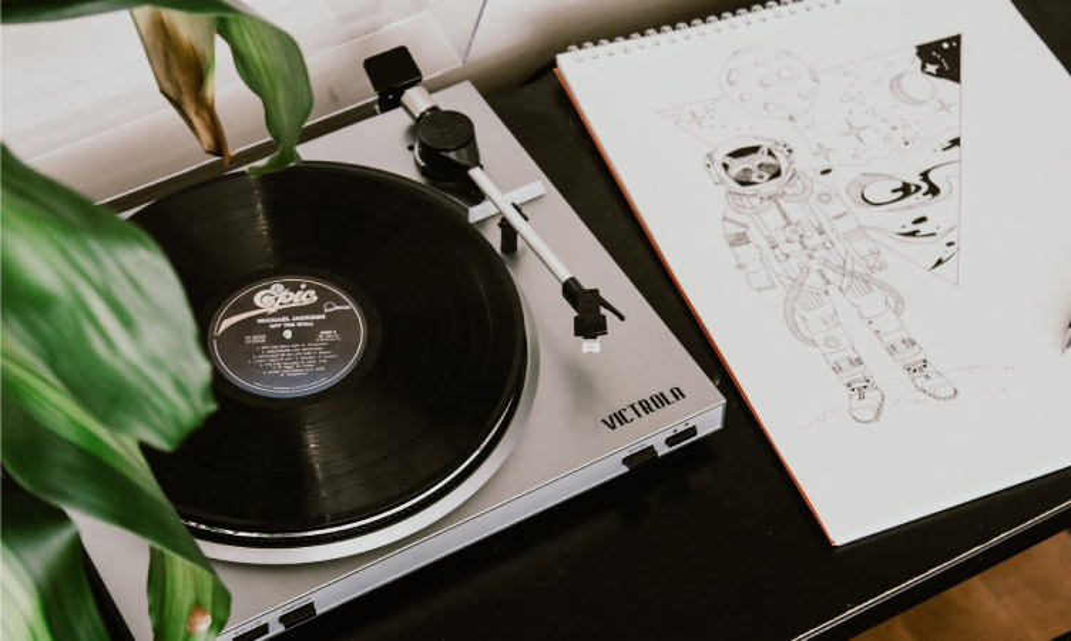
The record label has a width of 106 millimetres.
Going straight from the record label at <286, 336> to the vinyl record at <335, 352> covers 37 millimetres.
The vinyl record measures 251 millimetres across.
